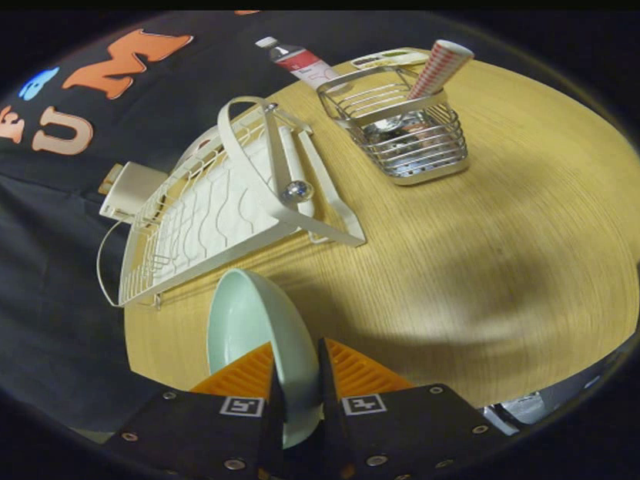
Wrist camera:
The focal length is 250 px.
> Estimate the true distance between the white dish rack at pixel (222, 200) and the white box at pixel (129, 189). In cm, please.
37.6 centimetres.
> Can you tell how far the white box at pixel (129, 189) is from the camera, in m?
0.513 metres.
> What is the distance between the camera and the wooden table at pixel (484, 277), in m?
0.152 metres.
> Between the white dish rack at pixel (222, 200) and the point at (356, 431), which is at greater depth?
The white dish rack at pixel (222, 200).
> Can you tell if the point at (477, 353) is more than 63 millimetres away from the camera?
Yes.
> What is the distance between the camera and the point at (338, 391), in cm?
8.3 centimetres.
